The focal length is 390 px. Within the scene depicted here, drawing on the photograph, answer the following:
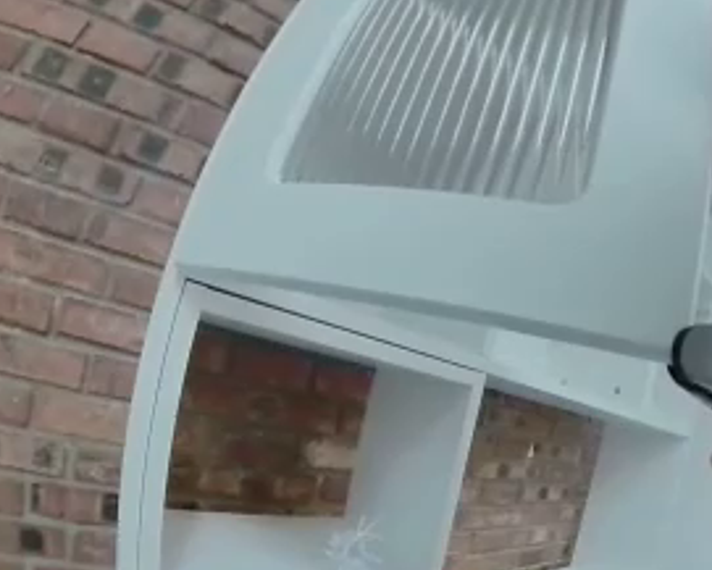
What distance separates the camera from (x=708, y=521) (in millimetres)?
595

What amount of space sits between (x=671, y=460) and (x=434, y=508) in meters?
0.718

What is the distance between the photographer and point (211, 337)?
1.891ft

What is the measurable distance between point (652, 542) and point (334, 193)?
1.004 meters

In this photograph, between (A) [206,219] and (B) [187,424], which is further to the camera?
(B) [187,424]

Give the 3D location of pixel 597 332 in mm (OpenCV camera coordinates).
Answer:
(94, 16, 137)

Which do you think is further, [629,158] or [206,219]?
[206,219]

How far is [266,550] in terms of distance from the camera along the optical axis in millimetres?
421

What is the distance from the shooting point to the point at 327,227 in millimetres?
214

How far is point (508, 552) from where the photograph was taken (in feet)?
2.471

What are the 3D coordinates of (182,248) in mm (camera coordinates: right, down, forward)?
(-114, -26, 279)

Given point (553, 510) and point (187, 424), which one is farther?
point (553, 510)

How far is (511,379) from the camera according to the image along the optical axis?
1.323 feet

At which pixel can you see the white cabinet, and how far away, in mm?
[161, 510], 261 mm

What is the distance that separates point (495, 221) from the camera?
17.2 cm

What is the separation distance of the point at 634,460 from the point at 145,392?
39.21 inches

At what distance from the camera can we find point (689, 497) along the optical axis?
61.8 cm

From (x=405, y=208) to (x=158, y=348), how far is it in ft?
0.629
